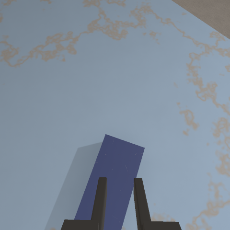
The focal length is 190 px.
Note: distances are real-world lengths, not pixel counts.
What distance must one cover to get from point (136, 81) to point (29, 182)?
226 millimetres

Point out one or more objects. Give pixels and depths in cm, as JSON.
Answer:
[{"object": "block", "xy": [120, 180], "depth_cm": 23.4}]

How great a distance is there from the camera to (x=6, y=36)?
347mm

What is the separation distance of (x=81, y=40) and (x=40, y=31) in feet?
0.26

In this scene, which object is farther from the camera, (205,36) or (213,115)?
(205,36)

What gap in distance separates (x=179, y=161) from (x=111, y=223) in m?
0.14

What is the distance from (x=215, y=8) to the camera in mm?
1376

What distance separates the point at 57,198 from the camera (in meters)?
0.26

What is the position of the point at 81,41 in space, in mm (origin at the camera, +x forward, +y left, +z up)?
(353, 61, 135)

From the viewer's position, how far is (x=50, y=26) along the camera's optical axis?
36.1cm

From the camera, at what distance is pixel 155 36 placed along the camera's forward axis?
0.37 meters

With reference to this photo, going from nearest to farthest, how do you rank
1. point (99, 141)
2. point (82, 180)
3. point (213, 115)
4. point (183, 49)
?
point (82, 180)
point (99, 141)
point (213, 115)
point (183, 49)

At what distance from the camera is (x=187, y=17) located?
0.39 m

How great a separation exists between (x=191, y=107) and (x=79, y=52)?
8.55 inches

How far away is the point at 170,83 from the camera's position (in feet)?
1.10

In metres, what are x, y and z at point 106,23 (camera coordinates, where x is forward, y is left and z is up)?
(0.370, 0.017, 0.175)

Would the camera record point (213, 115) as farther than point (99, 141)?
Yes

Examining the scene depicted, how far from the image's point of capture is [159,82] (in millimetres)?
334
